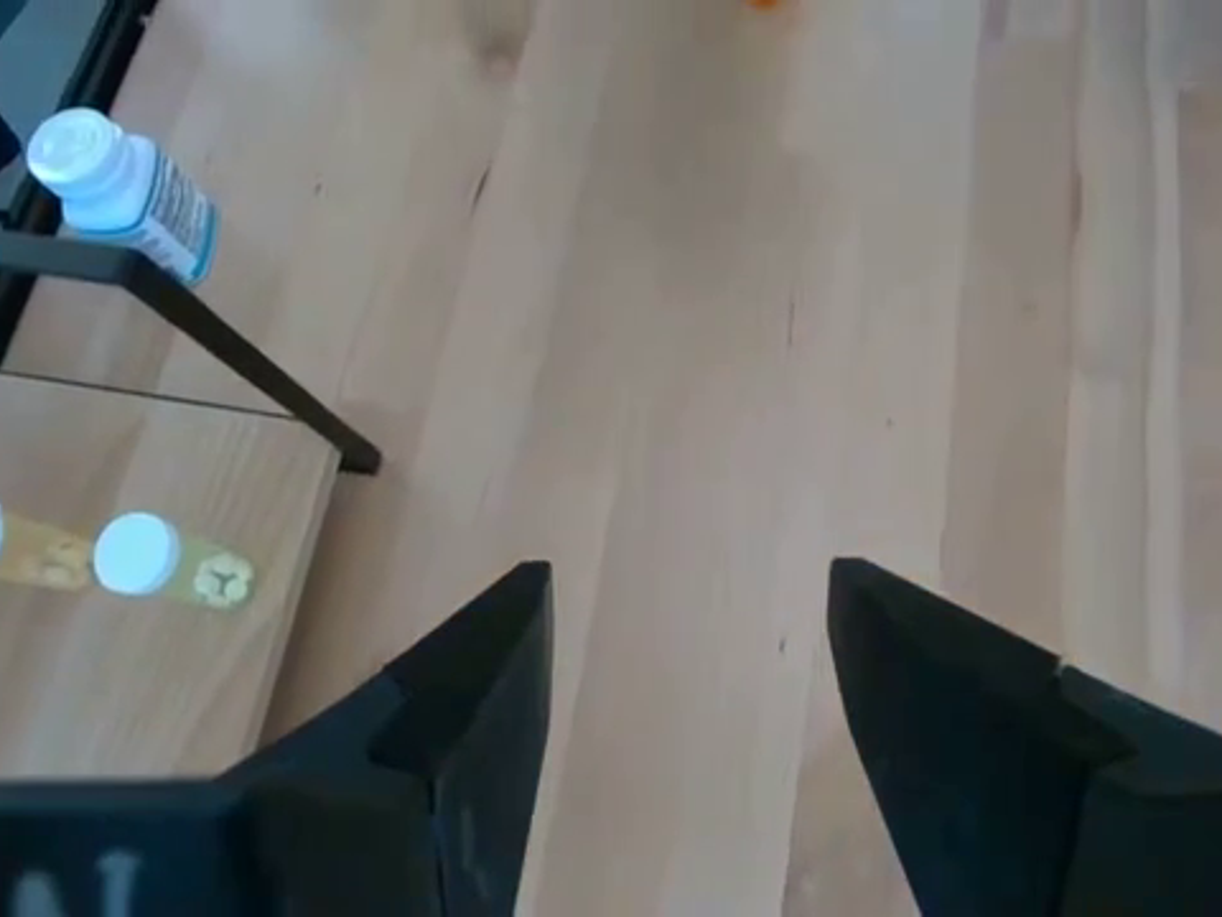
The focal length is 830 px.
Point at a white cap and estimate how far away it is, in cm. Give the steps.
Position in the image: (141, 546)
Opposite edges: (95, 554), (179, 554)
Size in pixels = 179 - 95 = 84 px
True size ≈ 2.8 cm
Distance = focal length * true size / size in pixels = 830 * 2.8 / 84 = 27.7 cm
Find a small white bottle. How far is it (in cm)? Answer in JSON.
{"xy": [136, 205], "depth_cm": 37.4}
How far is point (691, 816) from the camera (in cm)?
32.3
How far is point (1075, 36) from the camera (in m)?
0.411
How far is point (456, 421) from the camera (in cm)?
38.6
